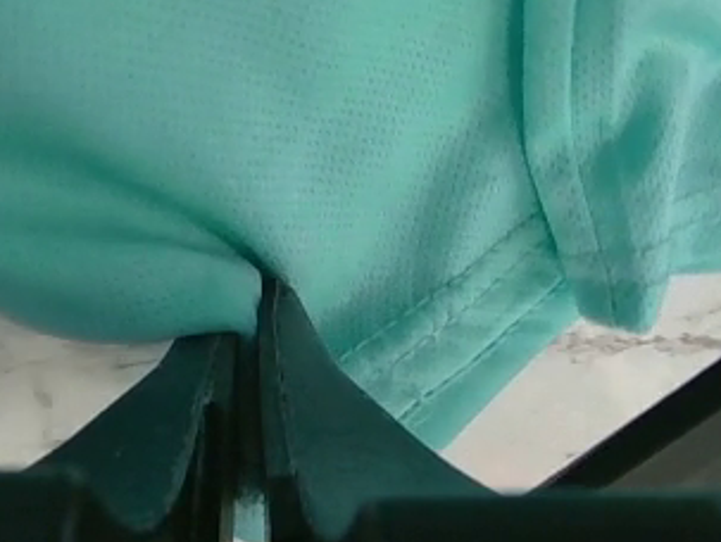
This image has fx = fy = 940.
Query: Please estimate how far the surface at (239, 124) lies from the surface at (488, 293). A rough figure will do.
Result: 74 mm
Query: Please estimate how far the surface at (165, 303) lies from the surface at (122, 105). A rough figure will do.
Result: 35 mm
Query: Please estimate how far the surface at (562, 457) lies from the surface at (367, 43). A rough figure will do.
Result: 184 mm
Query: Please identify which of the surface at (122, 105) and the surface at (488, 293) is nearest the camera.
Result: the surface at (122, 105)
Query: Can you tell how far the surface at (239, 124) is from the camera? A rough figure will do.
Result: 133 mm
Query: Quick one: the surface at (367, 43) or the surface at (562, 457), which is farther out from the camera?
Result: the surface at (562, 457)
Query: Who's farther from the camera here, the surface at (365, 445) or the surface at (165, 303)?
Result: the surface at (165, 303)
